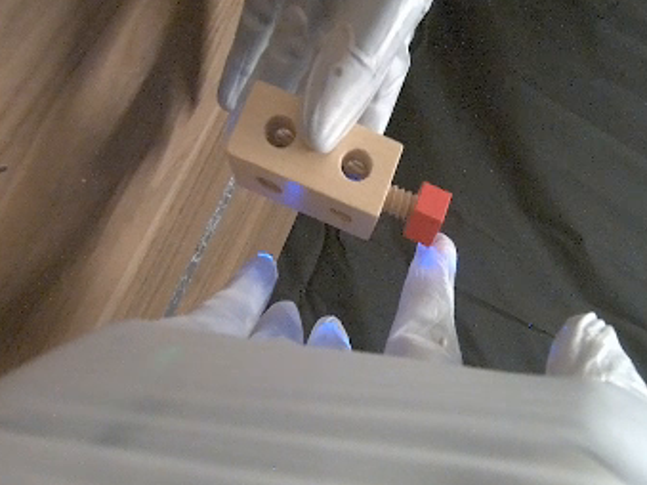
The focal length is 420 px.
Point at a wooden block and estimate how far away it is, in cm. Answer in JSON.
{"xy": [333, 186], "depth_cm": 15.6}
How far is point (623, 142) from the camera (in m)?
0.77
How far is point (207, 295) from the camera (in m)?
0.39
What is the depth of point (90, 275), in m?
0.22
